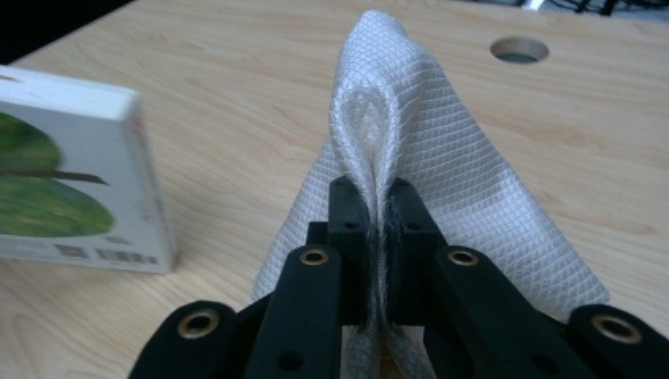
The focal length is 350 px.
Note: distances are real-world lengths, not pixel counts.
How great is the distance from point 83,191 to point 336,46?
278 millimetres

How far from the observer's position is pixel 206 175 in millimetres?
261

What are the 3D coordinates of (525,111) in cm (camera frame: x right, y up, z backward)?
(14.6, 5.9, -26.1)

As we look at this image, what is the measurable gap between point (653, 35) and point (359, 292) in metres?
0.390

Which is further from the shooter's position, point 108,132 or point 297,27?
point 297,27

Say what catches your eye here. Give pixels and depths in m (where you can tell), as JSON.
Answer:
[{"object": "box", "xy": [70, 172], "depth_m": 0.154}, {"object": "waffle-weave cloth", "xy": [409, 148]}]

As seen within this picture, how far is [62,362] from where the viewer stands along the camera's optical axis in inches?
7.17

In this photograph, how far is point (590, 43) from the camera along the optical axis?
0.308 metres

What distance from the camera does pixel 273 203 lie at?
9.21 inches

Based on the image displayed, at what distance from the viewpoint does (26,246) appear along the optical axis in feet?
0.636

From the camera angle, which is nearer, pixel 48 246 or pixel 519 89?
pixel 48 246

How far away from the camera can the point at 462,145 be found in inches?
5.56

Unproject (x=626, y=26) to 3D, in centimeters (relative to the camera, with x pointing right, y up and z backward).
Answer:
(27.3, 15.2, -31.9)

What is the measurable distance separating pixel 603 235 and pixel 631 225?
0.018m

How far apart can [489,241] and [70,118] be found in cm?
18.0

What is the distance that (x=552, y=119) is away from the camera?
253 mm

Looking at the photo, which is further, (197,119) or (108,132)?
(197,119)

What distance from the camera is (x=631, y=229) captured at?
0.623 feet
